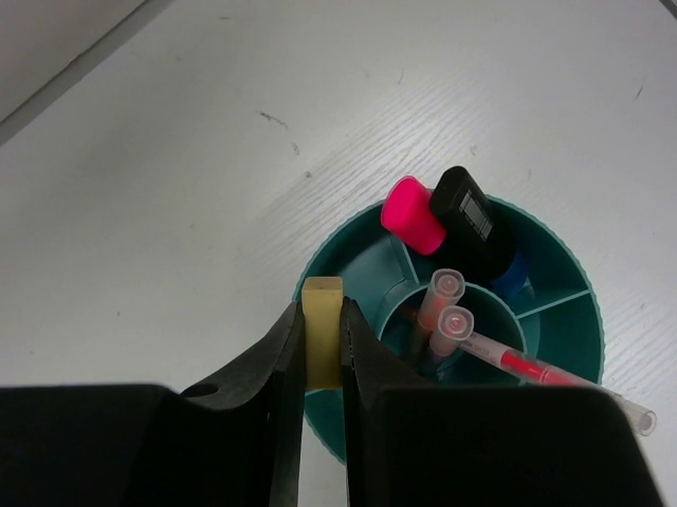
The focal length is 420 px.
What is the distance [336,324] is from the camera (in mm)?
133

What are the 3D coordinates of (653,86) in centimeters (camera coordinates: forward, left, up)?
(28.6, -21.6, 11.8)

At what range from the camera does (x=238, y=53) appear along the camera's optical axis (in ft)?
1.02

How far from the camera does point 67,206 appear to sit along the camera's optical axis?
1.040 ft

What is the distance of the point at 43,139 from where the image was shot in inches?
12.62

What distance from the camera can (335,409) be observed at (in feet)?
0.68

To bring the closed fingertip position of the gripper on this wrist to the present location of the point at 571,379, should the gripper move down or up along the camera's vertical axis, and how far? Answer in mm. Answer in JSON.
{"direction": "down", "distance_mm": 24}

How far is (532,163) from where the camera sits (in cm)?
29.0

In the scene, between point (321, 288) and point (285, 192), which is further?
point (285, 192)

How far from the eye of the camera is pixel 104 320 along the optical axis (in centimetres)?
31.1

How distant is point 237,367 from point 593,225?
0.924 ft

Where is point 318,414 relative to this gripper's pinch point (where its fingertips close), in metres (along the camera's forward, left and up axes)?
(0.053, 0.005, -0.058)

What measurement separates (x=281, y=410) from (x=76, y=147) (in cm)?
32.7

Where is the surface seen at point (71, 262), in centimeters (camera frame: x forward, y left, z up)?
(31.5, 20.5, -0.5)

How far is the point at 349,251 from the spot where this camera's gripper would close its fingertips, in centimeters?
10.8

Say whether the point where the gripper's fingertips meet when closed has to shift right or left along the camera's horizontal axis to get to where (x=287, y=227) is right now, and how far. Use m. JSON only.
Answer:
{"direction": "left", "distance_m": 0.033}

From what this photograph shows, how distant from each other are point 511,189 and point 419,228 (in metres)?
0.14

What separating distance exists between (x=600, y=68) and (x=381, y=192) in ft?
0.58

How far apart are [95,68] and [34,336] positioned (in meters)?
0.21

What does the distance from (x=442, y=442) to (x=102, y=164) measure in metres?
0.35

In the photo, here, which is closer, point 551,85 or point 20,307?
point 551,85

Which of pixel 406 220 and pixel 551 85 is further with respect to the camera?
pixel 551 85

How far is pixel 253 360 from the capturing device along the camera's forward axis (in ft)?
0.30

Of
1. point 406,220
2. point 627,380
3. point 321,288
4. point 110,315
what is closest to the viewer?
point 321,288

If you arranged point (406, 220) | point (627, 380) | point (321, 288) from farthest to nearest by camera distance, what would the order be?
point (627, 380) > point (406, 220) > point (321, 288)

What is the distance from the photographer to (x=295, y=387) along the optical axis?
0.326ft

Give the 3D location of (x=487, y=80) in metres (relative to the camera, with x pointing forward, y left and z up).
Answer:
(0.295, -0.104, 0.125)
